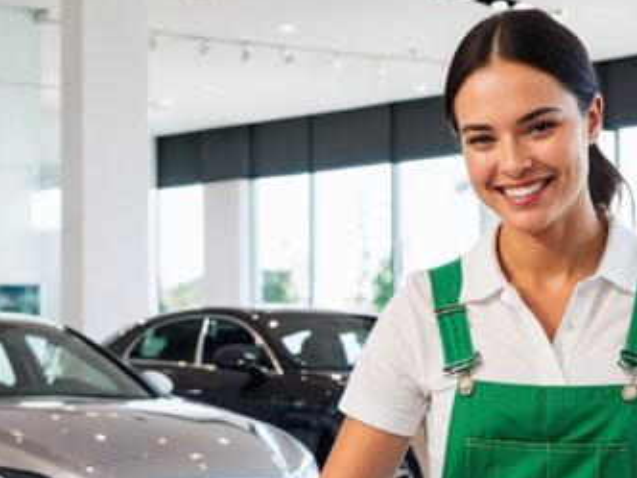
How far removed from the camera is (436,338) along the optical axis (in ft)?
7.64

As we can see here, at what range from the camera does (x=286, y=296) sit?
2540 centimetres

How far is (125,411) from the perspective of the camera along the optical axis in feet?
23.4

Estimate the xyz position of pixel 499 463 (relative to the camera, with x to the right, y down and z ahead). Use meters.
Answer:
(0.22, 0.27, 2.25)

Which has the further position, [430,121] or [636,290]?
[430,121]

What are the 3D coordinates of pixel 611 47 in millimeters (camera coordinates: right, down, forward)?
(2870, -1885, 18641)

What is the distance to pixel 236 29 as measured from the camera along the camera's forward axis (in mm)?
17798

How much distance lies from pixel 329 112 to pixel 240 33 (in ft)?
19.8

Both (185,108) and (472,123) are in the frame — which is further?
(185,108)

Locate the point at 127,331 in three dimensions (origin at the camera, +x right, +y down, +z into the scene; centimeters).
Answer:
(-109, 53, 1104)

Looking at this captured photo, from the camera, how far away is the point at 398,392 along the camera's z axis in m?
2.34

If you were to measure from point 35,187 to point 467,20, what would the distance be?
3972 mm

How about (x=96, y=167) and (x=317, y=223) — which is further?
(x=317, y=223)

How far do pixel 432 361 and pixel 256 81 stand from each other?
62.8 feet

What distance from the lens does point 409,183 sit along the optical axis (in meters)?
23.1

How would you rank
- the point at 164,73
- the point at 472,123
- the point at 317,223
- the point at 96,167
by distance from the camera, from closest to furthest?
1. the point at 472,123
2. the point at 96,167
3. the point at 164,73
4. the point at 317,223

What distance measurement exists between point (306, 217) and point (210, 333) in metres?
14.2

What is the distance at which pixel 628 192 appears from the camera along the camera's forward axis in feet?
8.26

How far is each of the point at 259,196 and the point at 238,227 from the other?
51cm

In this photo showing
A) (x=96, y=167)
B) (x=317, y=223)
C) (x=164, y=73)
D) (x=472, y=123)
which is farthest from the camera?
(x=317, y=223)

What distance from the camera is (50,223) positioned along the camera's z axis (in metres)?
16.3

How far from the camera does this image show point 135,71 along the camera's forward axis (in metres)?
14.5

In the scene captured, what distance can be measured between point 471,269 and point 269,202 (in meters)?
23.0
